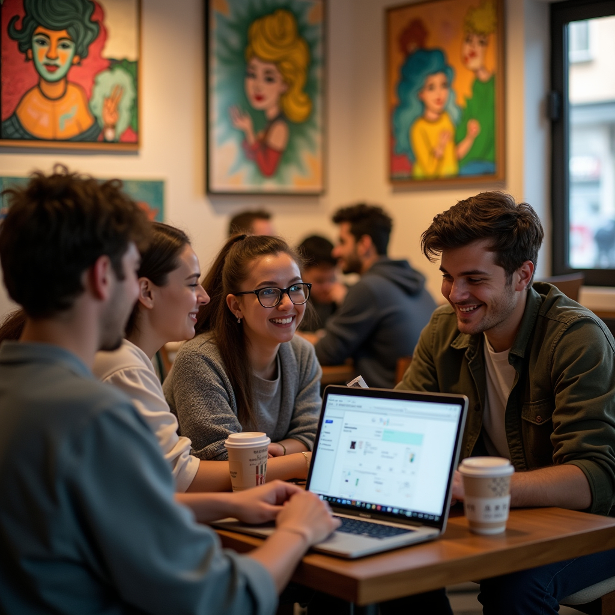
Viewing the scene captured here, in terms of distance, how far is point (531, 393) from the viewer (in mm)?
1938

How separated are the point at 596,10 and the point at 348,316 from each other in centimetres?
202

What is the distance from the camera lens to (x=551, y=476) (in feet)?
5.52

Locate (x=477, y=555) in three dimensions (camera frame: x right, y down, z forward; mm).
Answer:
(282, 413, 1326)

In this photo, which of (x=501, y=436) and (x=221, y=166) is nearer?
(x=501, y=436)

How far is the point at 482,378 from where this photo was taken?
208 cm

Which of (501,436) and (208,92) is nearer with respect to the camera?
(501,436)

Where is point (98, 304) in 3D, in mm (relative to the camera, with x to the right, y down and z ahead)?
(-310, -5, 1186)

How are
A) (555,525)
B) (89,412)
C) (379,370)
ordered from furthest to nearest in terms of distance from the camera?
(379,370) → (555,525) → (89,412)

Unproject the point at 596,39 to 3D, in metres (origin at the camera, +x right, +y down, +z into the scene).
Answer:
(1.49, -1.38, 4.11)

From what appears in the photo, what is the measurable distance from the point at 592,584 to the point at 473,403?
1.68ft

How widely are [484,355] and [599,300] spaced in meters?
2.07

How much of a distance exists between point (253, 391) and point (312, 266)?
2.55 meters

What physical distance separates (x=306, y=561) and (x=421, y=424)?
36 centimetres

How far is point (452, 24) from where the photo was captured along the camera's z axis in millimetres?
4414

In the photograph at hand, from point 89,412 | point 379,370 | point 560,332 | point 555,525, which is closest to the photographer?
point 89,412

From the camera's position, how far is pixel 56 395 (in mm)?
1090

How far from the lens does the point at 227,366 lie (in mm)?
2098

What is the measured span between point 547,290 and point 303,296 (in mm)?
650

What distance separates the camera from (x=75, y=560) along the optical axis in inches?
42.2

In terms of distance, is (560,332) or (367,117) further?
(367,117)

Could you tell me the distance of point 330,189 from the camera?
505 centimetres

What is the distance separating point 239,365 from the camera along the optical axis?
213 cm
